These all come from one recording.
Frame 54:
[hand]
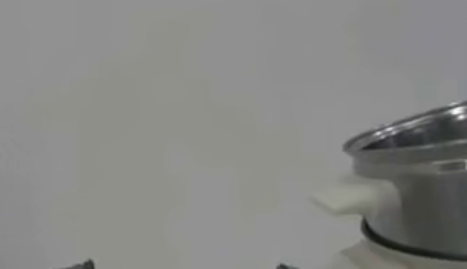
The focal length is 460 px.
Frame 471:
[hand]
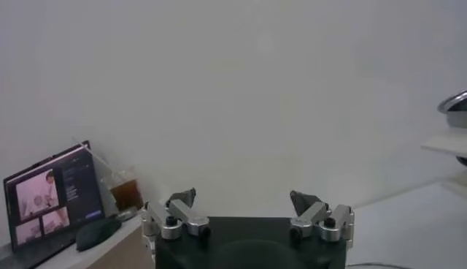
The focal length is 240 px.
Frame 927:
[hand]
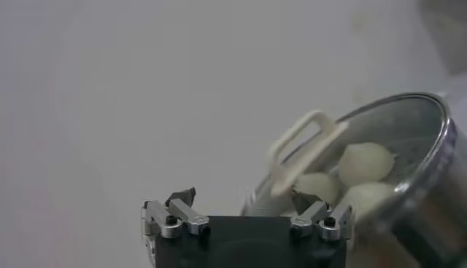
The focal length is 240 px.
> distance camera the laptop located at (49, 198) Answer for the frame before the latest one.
about 29.5 inches
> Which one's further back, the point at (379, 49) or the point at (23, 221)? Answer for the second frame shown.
the point at (23, 221)
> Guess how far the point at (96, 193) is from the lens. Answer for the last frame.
about 23.7 inches
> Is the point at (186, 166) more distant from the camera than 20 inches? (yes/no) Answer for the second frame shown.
yes
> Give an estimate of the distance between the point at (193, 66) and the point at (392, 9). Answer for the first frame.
about 11.8 inches
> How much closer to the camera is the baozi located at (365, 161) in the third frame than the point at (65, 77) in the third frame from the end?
12.6 inches
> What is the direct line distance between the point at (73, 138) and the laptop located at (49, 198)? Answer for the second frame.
about 8.0 inches
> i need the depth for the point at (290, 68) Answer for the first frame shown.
about 27.8 inches
